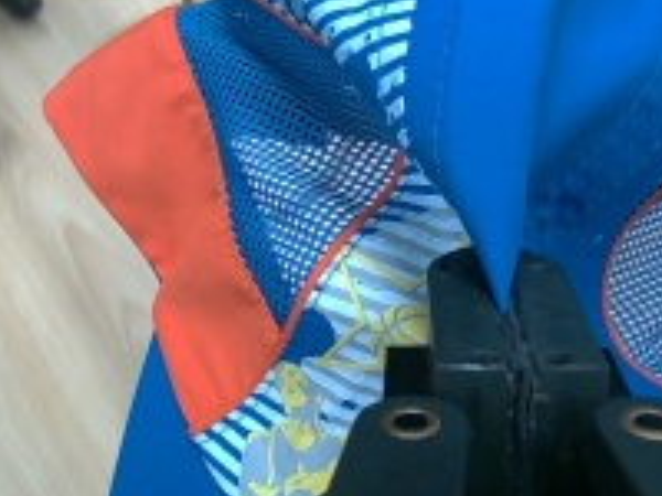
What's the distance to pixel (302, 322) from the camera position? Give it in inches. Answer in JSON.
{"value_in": 5.3}
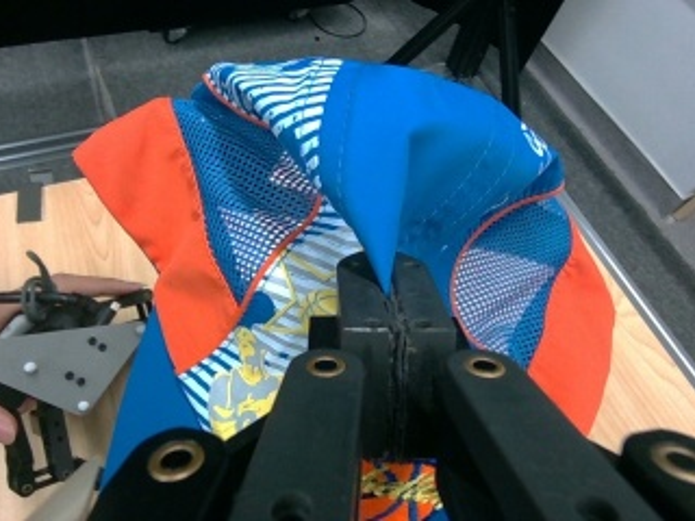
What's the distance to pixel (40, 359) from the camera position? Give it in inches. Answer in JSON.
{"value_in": 9.5}
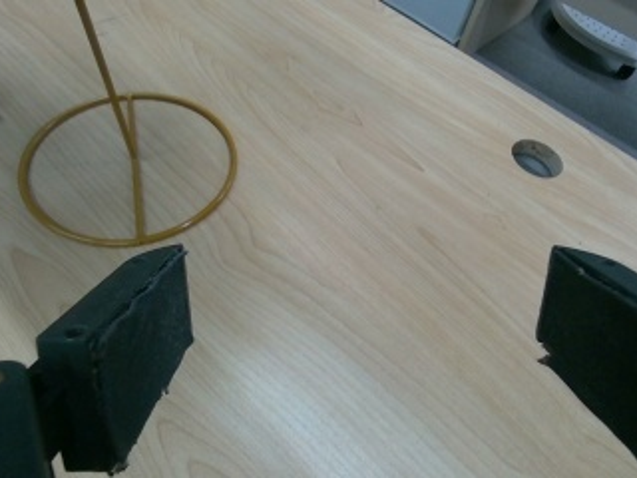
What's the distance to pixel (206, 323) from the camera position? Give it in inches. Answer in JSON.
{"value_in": 10.8}
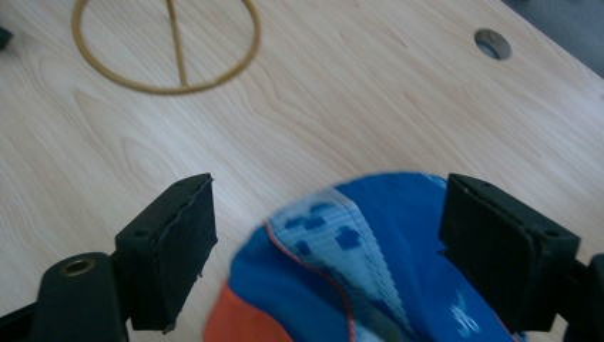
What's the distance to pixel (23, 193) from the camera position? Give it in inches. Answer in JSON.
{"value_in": 7.9}
